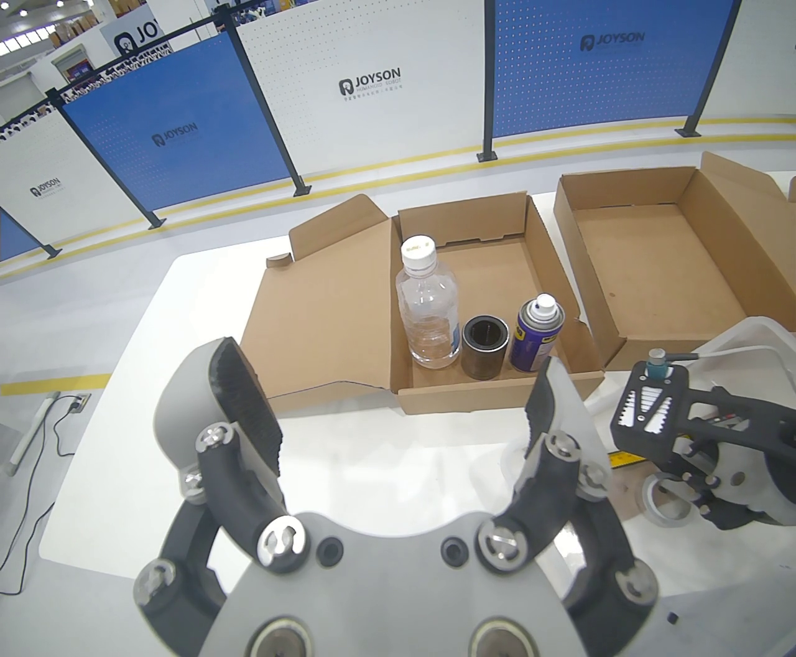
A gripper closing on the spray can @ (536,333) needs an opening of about 4.3 cm.
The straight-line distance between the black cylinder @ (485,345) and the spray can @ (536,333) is 5.2 cm.
